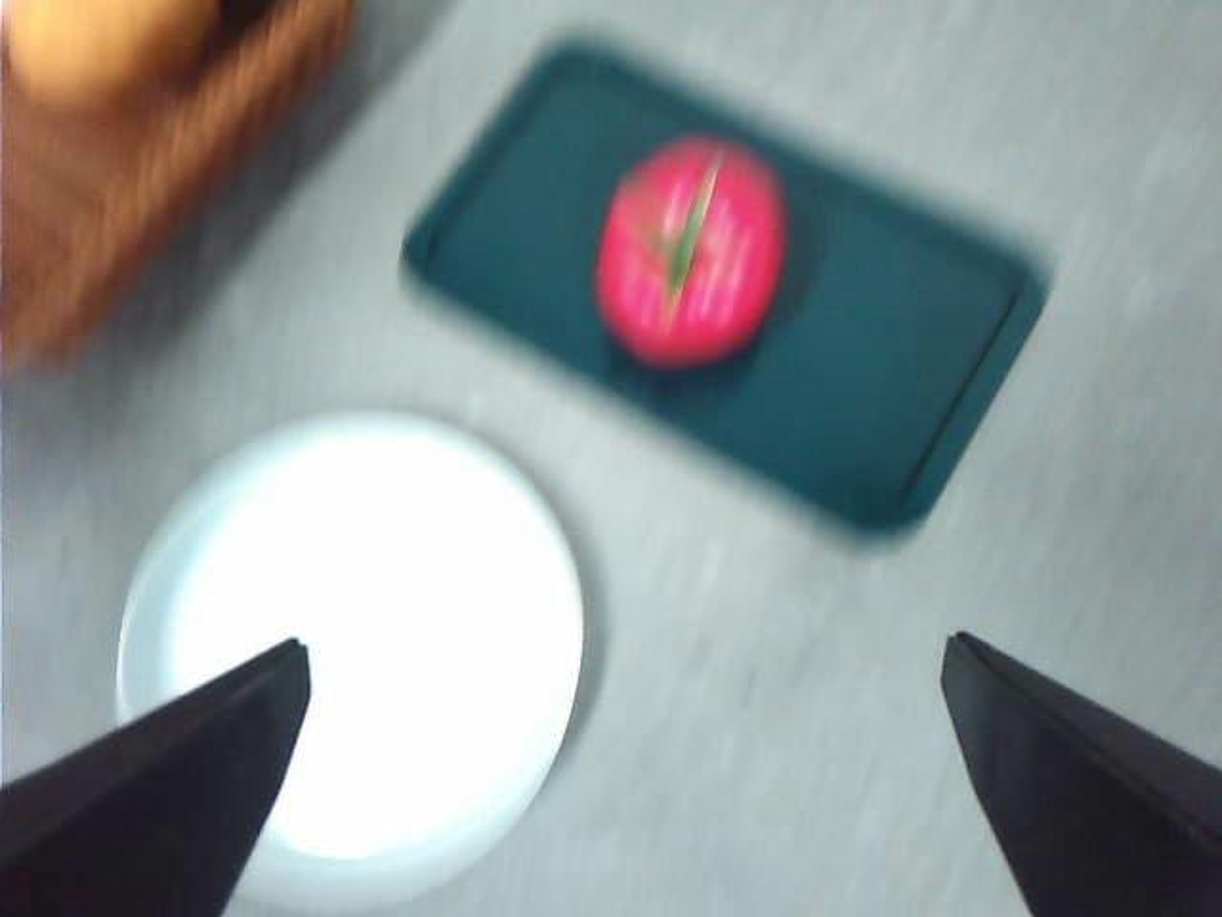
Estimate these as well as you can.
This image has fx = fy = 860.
Question: What's the camera depth reading for the tray at 854,402?
Answer: 38.2 centimetres

Question: What's the distance to the tomato at 694,237 from the camera position?
Answer: 32.7 centimetres

Question: What's the overall length of the tray at 854,402?
Answer: 26.7 centimetres

